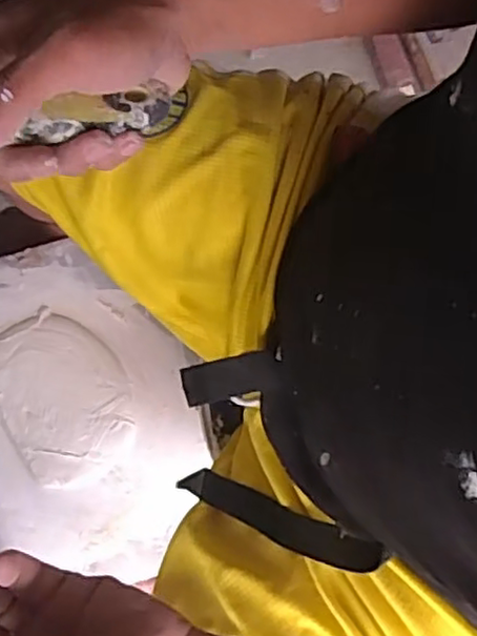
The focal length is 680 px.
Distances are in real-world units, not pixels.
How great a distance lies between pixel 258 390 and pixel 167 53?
216 millimetres

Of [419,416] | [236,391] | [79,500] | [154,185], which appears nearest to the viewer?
[419,416]

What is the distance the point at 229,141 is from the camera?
1.530 ft

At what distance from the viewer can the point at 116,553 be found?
89.3cm

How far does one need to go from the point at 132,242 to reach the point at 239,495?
8.08 inches

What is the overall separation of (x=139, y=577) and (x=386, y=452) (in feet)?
2.125

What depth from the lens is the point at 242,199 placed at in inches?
18.91

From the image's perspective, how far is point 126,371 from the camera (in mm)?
864

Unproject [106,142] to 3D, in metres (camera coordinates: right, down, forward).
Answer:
(-0.063, -0.085, 0.314)

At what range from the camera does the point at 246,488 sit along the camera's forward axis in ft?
1.706

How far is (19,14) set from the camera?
0.944 ft

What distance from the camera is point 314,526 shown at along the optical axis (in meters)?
0.457

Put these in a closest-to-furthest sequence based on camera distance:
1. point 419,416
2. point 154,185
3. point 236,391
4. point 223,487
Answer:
point 419,416, point 236,391, point 154,185, point 223,487

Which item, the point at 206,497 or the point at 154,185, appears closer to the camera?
the point at 154,185

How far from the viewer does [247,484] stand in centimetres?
52.5

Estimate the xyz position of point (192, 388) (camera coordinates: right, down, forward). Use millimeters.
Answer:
(-30, 43, 433)

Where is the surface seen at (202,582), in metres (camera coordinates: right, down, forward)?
(-0.029, 0.187, 0.508)

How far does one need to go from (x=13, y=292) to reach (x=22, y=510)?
0.278 metres

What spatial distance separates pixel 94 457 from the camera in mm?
867

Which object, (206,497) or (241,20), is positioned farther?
(206,497)

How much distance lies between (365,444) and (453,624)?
16.3 centimetres

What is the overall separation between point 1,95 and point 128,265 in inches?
10.87

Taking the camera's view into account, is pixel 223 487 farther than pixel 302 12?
Yes
